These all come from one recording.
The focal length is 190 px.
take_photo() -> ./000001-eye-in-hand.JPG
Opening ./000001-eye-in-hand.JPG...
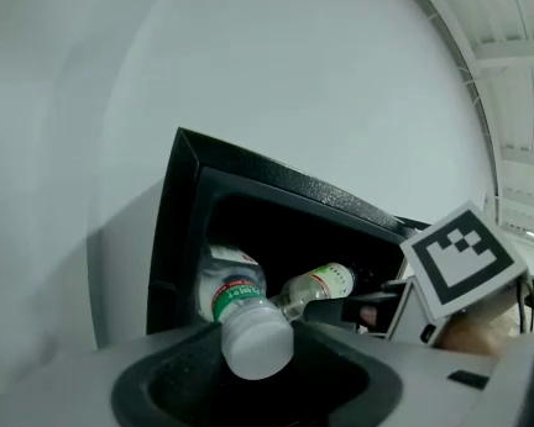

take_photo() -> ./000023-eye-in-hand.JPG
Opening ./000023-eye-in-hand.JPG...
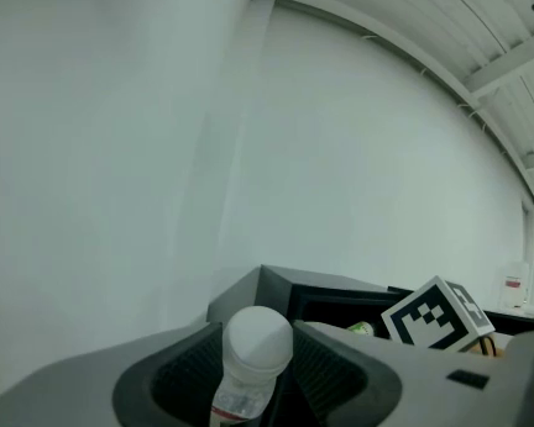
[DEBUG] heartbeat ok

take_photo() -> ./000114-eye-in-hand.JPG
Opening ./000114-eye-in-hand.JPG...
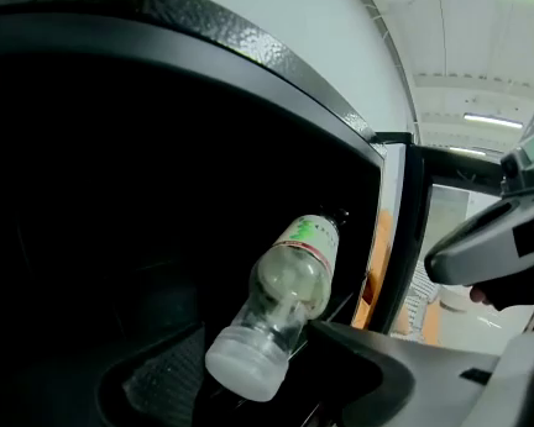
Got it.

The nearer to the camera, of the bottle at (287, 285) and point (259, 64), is point (259, 64).
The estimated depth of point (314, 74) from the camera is 87mm.
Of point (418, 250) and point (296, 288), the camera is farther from point (418, 250).
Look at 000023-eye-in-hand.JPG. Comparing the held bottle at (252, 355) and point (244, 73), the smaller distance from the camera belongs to the held bottle at (252, 355).
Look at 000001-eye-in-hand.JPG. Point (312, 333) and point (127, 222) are 479mm apart.
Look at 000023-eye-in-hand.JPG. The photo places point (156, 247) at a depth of 454mm.
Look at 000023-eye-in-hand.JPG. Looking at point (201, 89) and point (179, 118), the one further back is point (201, 89).
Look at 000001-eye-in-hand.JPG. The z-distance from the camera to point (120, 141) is 348mm.
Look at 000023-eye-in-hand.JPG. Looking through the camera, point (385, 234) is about 837mm away.
